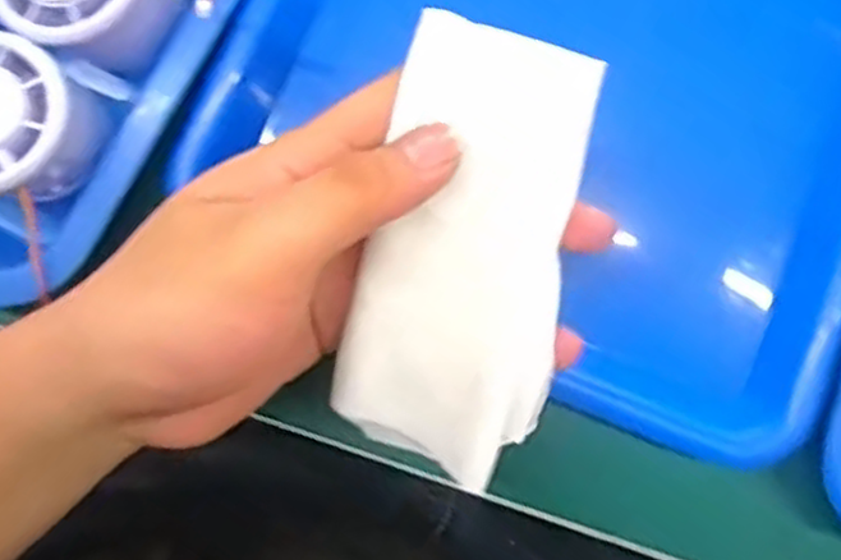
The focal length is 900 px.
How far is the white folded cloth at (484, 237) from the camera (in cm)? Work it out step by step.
Endpoints: (521, 35), (426, 460)
Real span: about 13.4 cm
Span in the image = sqrt((521 - 426)^2 + (460 - 35)^2) = 435 px
Depth = focal length * real span / span in the image = 900 * 13.4 / 435 = 27.7 cm
